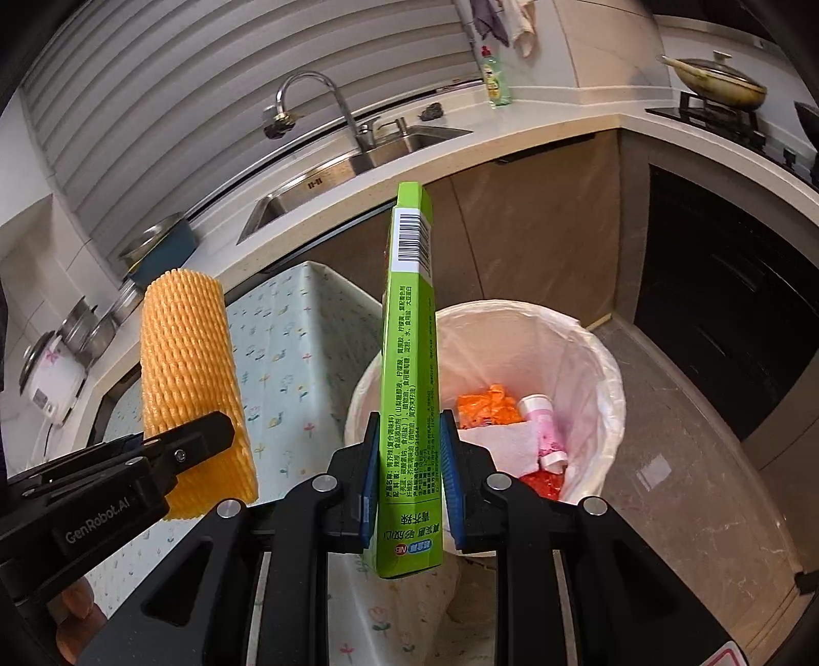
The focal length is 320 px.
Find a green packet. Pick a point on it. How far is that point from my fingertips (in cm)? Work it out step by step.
Where the fingertips would meet: at (414, 432), depth ≈ 12.9 cm
Green packet: at (408, 523), depth ≈ 9.2 cm
Ahead = object depth - fingertip depth = 9.2 - 12.9 = -3.7 cm
Right of the fingertips ≈ -0.2 cm
Down from the fingertips ≈ 2.2 cm
Straight-line distance = sqrt(ahead^2 + right^2 + down^2) = sqrt((-3.7)^2 + (-0.2)^2 + 2.2^2) = 4.3 cm
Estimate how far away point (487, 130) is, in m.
0.563
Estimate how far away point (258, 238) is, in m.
0.544
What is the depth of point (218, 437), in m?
0.122
